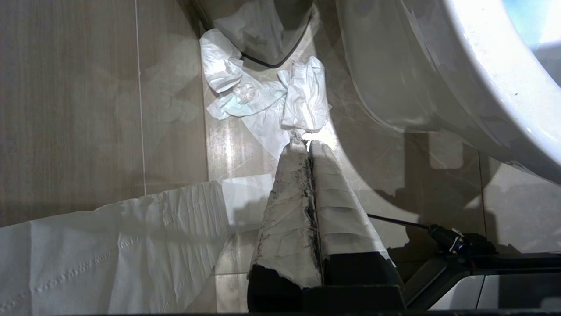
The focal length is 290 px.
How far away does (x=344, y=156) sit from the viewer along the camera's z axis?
2.096 ft

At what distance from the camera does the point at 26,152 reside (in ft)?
0.637

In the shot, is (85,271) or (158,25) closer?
(85,271)

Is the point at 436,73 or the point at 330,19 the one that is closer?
the point at 436,73

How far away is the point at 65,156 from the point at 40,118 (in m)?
0.036

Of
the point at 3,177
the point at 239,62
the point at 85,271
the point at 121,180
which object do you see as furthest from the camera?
the point at 239,62

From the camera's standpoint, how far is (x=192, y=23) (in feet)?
1.851

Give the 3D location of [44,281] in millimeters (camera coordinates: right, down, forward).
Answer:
(-86, 43, 101)

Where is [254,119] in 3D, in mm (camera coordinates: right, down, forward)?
(-58, -95, 636)

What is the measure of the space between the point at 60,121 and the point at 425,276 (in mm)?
493

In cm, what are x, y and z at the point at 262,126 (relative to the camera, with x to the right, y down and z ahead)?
(-4.2, -8.0, 63.9)

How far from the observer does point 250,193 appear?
2.038ft

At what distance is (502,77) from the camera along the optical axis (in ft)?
0.705

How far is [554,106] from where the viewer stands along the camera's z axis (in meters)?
0.215

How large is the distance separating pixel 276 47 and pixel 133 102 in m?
0.318

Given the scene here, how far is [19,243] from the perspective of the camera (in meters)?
0.094

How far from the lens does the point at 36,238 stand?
100 mm

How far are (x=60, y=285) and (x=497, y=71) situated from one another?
0.297m

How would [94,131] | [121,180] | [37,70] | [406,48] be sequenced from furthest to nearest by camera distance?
1. [406,48]
2. [121,180]
3. [94,131]
4. [37,70]

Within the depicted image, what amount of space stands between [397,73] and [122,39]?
41.9cm

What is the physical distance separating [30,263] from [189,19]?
1.827 feet

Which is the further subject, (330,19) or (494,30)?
(330,19)

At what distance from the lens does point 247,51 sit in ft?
1.983
